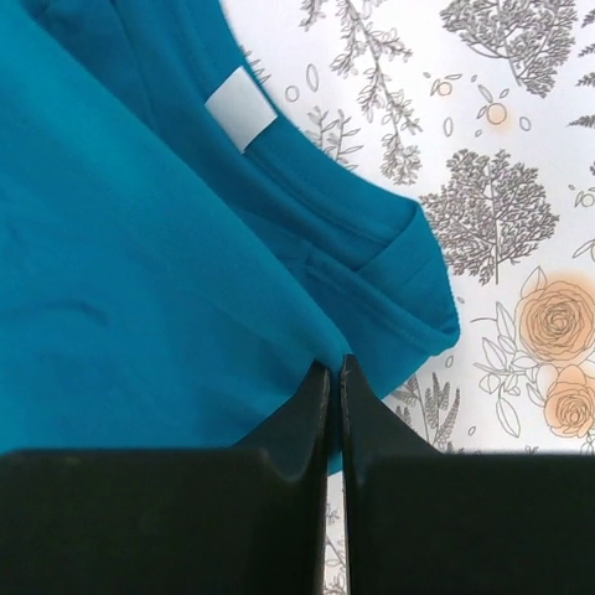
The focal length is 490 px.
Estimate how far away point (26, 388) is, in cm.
19.9
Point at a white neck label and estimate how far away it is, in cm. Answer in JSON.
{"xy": [239, 109], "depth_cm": 20.3}
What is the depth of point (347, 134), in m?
0.21
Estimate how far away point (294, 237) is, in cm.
20.8
